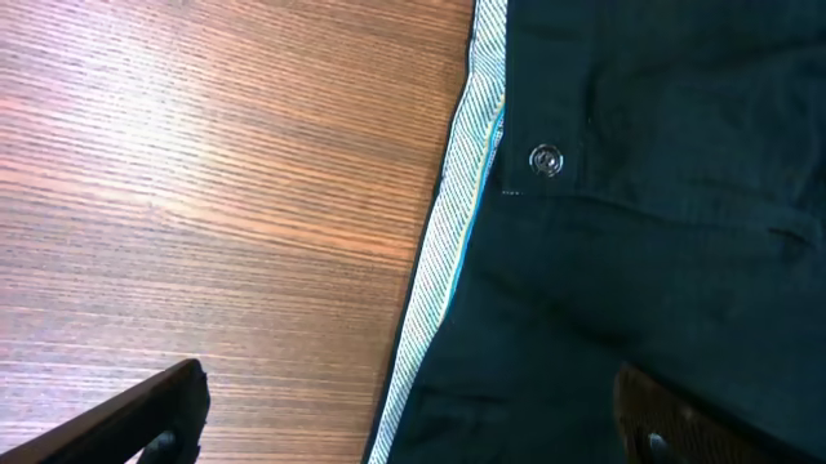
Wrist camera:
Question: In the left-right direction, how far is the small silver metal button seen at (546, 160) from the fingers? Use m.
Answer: Around 0.063 meters to the right.

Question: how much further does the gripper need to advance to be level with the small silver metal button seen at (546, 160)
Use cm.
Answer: Approx. 12.2 centimeters.

